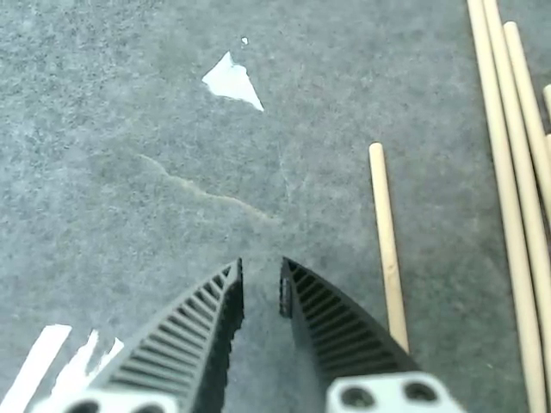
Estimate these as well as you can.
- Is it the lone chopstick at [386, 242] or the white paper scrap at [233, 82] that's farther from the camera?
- the white paper scrap
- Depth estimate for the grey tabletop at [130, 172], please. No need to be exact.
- 16 cm
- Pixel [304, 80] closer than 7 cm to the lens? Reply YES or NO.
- NO
